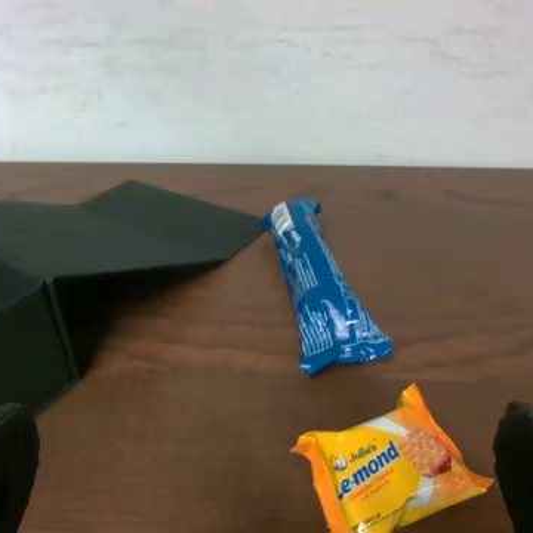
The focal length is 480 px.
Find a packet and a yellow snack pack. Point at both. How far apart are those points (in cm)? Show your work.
Packet: at (341, 335), depth ≈ 30.0 cm
Yellow snack pack: at (393, 474), depth ≈ 23.1 cm
Offset across the image ≈ 5.9 cm
Depth offset = 30.0 - 23.1 = 6.9 cm
Distance = sqrt(offset across the image^2 + depth offset^2) = sqrt(5.9^2 + 6.9^2) = 9.1 cm
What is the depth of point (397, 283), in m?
0.391
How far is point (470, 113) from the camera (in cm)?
56.2
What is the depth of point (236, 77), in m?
0.563
